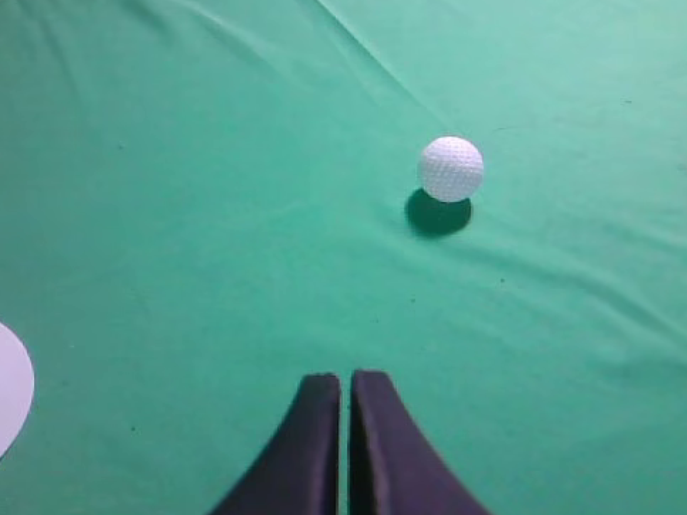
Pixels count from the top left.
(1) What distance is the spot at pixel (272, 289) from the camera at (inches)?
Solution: 15.3 inches
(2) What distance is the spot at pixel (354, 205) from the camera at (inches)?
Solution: 17.2 inches
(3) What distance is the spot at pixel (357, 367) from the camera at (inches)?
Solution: 13.9 inches
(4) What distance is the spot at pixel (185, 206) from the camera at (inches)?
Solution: 17.0 inches
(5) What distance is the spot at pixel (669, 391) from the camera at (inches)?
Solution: 13.6 inches
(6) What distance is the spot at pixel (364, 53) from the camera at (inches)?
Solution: 22.0 inches
